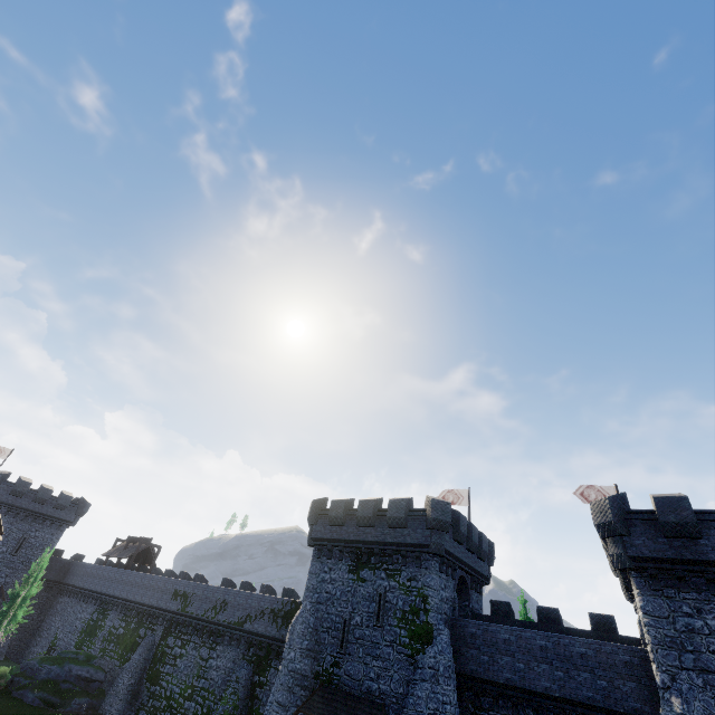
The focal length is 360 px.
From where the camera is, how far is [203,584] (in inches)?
1347

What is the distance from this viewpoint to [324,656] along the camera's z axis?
22.3 meters

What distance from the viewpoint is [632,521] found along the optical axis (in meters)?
18.0

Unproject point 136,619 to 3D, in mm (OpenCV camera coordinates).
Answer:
(-22759, 27022, 36875)

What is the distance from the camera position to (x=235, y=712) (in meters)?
25.3

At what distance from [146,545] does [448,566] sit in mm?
40697

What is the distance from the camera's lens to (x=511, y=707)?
19.0 m

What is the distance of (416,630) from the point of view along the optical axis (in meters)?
20.5

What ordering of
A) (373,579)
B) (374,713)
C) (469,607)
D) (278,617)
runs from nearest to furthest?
(374,713), (373,579), (469,607), (278,617)

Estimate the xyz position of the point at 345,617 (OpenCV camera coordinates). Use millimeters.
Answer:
(-752, 16654, 22922)

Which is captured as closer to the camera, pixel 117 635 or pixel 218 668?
pixel 218 668

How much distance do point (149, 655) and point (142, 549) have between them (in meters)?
14.4

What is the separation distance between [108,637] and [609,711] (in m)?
45.0

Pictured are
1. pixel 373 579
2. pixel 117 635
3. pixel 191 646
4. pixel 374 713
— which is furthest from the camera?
pixel 117 635

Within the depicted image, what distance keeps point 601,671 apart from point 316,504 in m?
19.2

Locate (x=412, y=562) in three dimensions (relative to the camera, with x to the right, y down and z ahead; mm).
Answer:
(3531, 13091, 22828)

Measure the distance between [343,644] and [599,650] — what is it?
1400 centimetres

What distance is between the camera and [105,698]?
101 feet

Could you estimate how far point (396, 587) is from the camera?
22500 mm

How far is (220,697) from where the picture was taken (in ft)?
90.0

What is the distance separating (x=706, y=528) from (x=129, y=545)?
57.6 m

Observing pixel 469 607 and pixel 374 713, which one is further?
pixel 469 607
